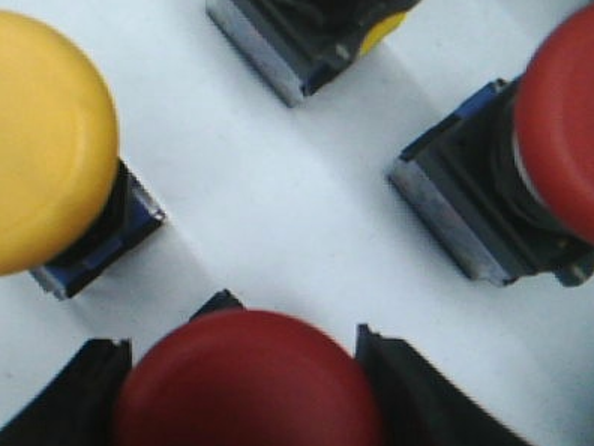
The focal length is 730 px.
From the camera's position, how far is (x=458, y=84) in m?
0.185

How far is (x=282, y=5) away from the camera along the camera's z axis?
0.142 meters

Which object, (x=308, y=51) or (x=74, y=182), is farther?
(x=308, y=51)

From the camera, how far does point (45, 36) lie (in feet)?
0.335

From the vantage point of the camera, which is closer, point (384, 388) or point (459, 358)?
point (384, 388)

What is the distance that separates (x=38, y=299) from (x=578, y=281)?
0.116m

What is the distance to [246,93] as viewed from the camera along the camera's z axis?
0.179m

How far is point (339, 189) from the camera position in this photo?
179mm

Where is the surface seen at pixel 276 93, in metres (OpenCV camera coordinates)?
(-0.005, -0.032, 0.180)

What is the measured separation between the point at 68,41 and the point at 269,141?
7.9 centimetres

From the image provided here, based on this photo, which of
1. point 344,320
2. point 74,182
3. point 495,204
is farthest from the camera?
point 344,320

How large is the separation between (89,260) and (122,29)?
0.065 meters

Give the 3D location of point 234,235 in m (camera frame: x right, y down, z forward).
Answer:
(-0.015, 0.003, 0.175)

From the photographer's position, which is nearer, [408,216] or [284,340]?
[284,340]

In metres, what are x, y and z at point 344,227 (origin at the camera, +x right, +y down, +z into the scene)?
(0.011, 0.001, 0.178)

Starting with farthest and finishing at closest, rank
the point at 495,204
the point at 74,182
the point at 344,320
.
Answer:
1. the point at 344,320
2. the point at 495,204
3. the point at 74,182

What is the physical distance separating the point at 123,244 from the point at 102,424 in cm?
5.6

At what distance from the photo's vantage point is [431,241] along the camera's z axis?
7.09 inches

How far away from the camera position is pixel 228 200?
0.176 meters

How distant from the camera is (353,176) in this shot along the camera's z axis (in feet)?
0.589

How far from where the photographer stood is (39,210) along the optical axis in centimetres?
9.8

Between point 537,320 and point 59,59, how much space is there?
0.422 feet

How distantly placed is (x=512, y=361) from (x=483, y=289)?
0.059ft
